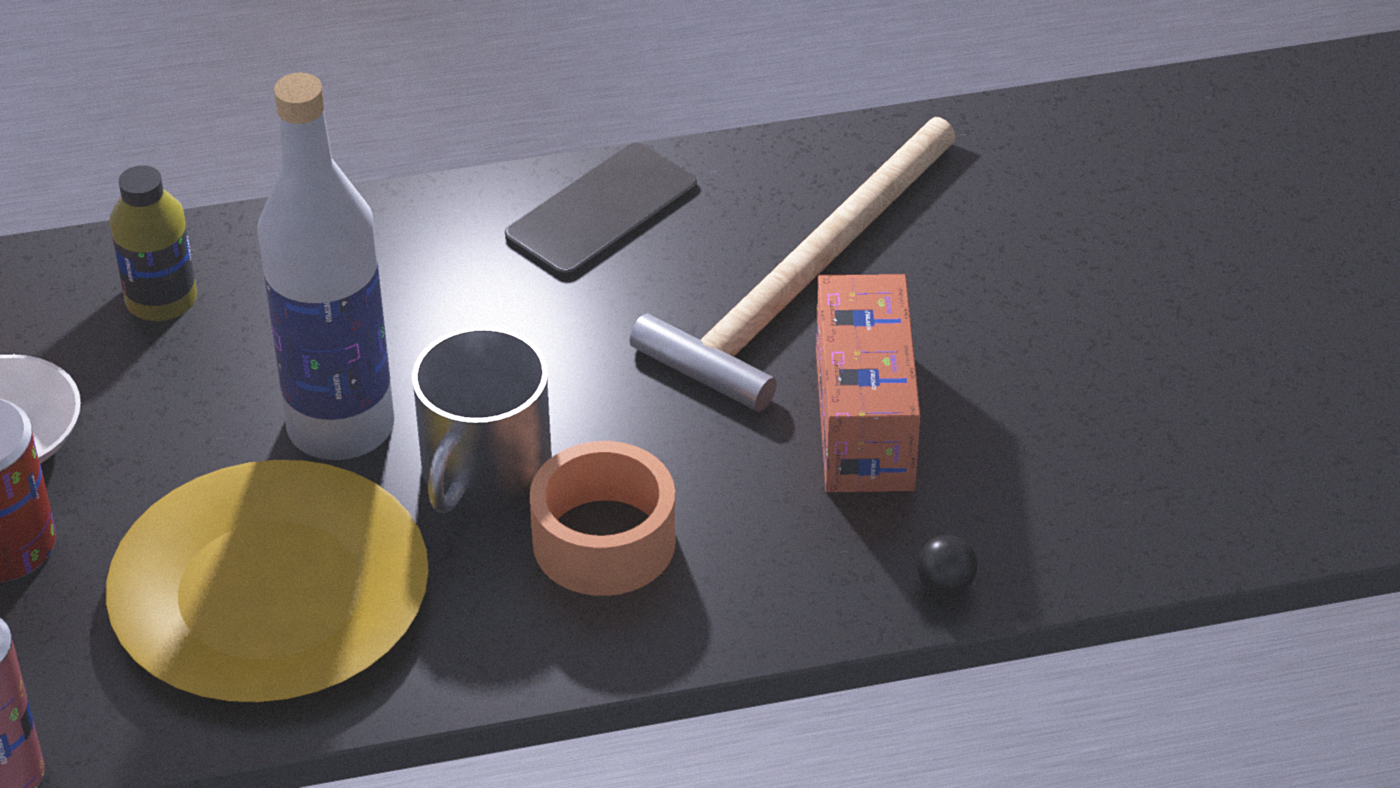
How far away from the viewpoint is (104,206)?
3.500 metres

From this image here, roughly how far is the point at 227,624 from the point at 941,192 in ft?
2.149

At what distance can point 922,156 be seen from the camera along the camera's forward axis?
2.245 m

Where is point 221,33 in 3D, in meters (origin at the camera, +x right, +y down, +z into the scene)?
(-0.602, -0.454, 3.729)

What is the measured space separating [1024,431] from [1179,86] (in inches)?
16.03

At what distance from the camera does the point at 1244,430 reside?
2.071 meters

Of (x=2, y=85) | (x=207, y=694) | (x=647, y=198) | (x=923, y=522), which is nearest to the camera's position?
(x=207, y=694)

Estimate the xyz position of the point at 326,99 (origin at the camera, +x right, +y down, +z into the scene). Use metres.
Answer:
(-0.459, -0.362, 3.637)

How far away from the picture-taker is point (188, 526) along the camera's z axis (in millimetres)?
1996

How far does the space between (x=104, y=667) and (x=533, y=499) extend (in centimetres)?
29.9

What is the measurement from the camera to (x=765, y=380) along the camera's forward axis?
2.070 metres

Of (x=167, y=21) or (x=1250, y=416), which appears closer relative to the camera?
(x=1250, y=416)

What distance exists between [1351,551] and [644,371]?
1.667ft

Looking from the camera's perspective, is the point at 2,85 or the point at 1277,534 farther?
the point at 2,85

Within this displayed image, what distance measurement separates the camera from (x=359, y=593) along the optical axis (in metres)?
1.962

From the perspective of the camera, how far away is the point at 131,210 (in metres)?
2.091

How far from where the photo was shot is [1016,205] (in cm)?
223.8
